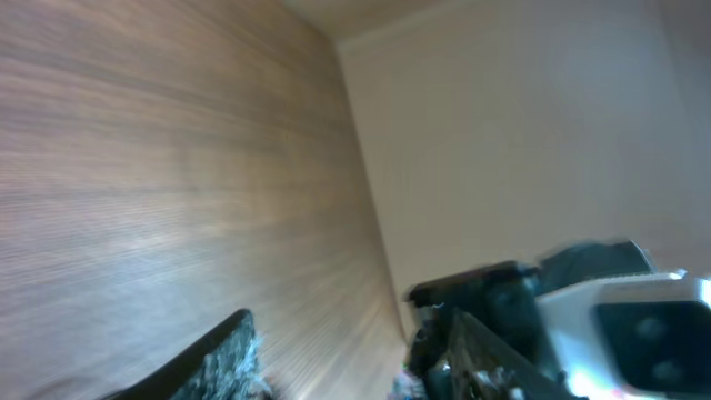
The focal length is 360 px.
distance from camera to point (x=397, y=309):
88.6 centimetres
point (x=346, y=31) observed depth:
84.6 centimetres
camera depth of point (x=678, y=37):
68.0 centimetres
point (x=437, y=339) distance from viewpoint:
17.7 centimetres
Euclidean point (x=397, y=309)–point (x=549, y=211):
41.5 centimetres
